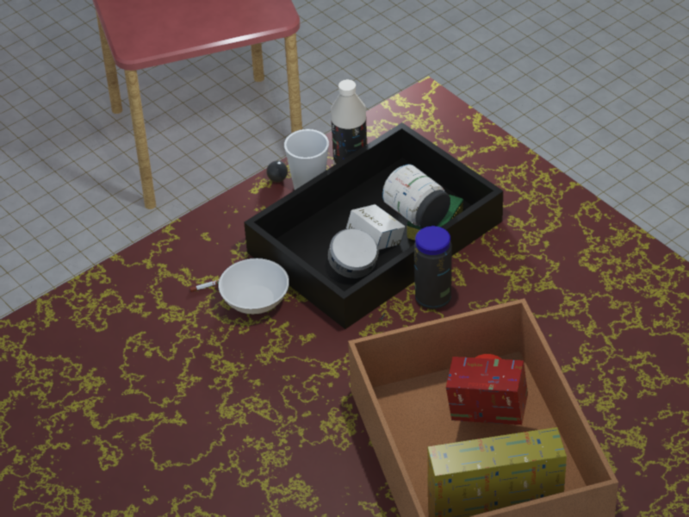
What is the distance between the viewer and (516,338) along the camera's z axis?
313.5cm

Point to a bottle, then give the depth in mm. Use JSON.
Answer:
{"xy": [348, 122], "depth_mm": 3405}

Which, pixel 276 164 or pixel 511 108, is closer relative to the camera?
pixel 276 164

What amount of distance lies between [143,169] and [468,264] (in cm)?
140.8

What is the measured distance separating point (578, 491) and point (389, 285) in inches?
23.43

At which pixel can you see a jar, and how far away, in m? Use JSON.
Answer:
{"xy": [432, 267], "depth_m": 3.163}

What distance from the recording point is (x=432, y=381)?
10.238 feet

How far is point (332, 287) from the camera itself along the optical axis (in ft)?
10.441

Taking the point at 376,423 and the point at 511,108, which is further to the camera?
the point at 511,108

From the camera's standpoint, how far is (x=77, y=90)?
494.6 cm

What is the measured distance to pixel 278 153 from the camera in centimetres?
473.8

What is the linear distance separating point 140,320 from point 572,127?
1.832 metres

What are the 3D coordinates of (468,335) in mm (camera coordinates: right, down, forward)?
(204, 126, 3096)

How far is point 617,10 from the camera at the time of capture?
510.1 cm

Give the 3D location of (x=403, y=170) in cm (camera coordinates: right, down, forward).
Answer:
(10.3, -15.5, 331.3)

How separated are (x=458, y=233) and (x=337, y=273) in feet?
0.733

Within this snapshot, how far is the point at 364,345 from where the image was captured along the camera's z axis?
3039 millimetres

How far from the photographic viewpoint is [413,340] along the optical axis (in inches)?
120.70

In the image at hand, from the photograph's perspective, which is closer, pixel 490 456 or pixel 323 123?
pixel 490 456
